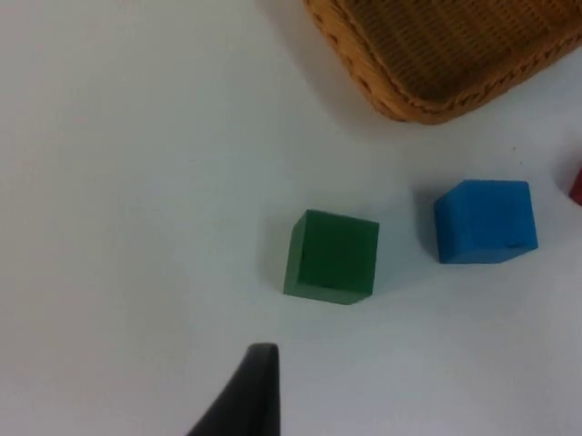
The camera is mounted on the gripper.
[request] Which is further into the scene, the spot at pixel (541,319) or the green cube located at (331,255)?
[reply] the spot at pixel (541,319)
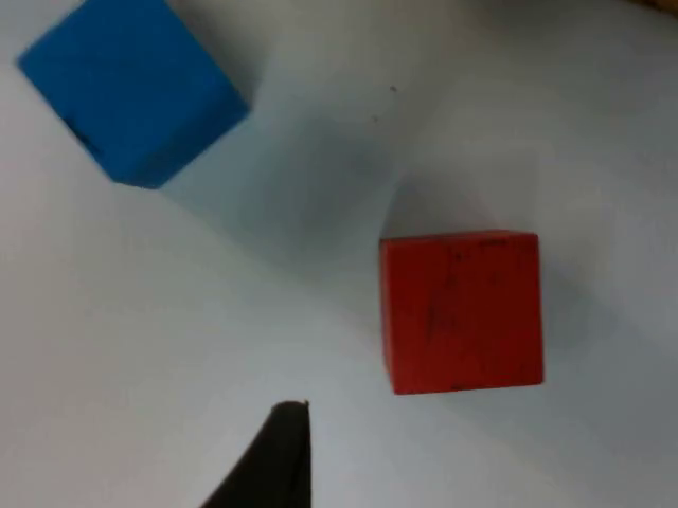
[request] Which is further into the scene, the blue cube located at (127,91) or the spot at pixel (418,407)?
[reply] the spot at pixel (418,407)
